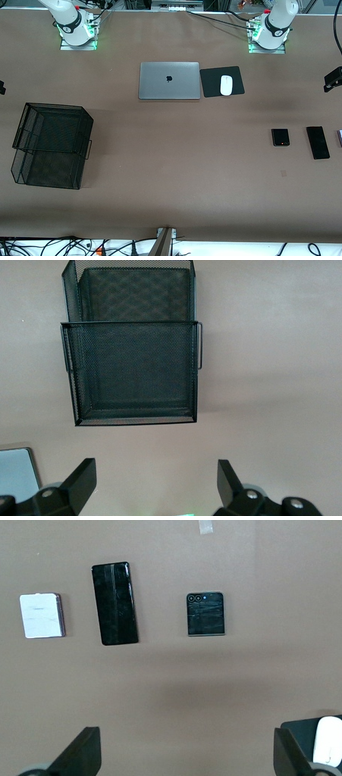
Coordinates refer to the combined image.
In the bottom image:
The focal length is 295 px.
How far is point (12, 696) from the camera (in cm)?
60.4
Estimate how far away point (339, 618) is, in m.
0.565
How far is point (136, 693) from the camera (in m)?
0.596
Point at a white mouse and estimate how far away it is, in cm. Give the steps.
Location: (331, 741)
Edges: (326, 764), (334, 715)
Span in pixels = √((334 - 326)² + (764 - 715)²) = 50 px
Physical span ≈ 10.1 cm
Depth = focal length × physical span / span in pixels = 295 × 10.1 / 50 = 59.6 cm
